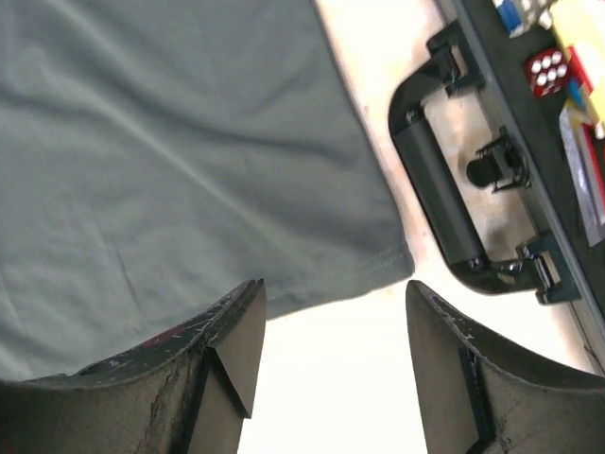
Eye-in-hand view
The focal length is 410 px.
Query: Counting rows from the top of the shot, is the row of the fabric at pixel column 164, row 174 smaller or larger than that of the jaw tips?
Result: Smaller
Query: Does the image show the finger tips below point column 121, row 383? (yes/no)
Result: No
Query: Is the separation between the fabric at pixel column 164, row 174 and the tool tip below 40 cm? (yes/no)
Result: Yes
